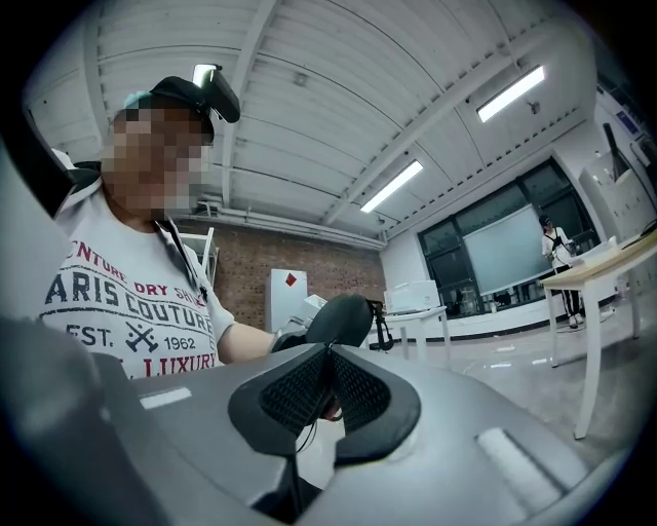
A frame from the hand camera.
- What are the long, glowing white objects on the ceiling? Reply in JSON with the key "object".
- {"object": "ceiling lights"}
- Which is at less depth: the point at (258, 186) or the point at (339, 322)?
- The point at (339, 322)
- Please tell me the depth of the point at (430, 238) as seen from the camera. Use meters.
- Approximately 3.28 m
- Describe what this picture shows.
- A wide-angle view from a gripper shows a person in a cap and a printed white T-shirt in a room with white tables, a brick wall and large windows, with another person standing in the background.
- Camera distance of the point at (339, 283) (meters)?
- Approximately 3.38 m
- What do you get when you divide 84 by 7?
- Dividing 84 by 7 gives 12.
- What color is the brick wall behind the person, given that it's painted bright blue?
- It's brown, not blue.
